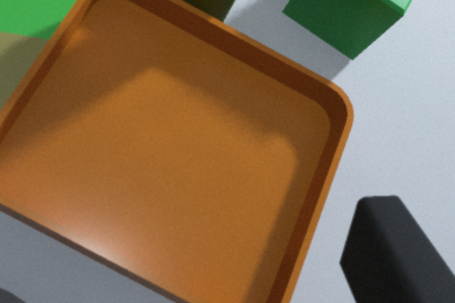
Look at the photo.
By my estimate, the tray at (169, 152) is 169 mm from the camera.
To line the gripper up with the tray at (169, 152), it needs to move 7 mm to the right.
